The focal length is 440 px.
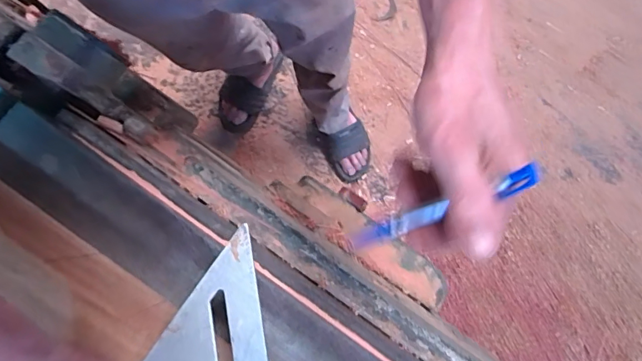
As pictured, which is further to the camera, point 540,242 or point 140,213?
point 540,242

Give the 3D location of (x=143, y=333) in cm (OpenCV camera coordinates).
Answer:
(-13.1, 11.4, 36.0)

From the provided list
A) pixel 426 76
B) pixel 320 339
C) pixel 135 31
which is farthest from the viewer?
pixel 135 31

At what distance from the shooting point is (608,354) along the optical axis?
1064mm

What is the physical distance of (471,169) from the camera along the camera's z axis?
230mm

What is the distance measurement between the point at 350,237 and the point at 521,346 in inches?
26.38

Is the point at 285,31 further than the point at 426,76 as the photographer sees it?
Yes

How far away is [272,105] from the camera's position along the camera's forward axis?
120.1cm

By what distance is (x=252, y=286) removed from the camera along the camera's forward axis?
13.74 inches

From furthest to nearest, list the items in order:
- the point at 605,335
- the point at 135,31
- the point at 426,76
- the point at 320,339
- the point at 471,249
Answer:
the point at 605,335 → the point at 135,31 → the point at 320,339 → the point at 426,76 → the point at 471,249

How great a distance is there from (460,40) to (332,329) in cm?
29.5

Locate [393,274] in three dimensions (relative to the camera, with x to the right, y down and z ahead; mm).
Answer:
(99, 126, 593)

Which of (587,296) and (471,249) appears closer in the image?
(471,249)

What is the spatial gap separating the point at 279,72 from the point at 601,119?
2.942 ft

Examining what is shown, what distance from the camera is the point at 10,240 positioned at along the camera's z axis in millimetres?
370

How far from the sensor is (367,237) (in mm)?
600

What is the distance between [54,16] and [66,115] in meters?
0.101

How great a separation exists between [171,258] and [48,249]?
95 mm

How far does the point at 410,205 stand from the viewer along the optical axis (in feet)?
0.916

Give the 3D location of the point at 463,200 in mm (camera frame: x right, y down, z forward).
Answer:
(76, 11, 228)

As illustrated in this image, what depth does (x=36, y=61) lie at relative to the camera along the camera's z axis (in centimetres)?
46.7

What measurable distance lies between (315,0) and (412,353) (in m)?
0.456

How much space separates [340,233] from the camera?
60.4cm
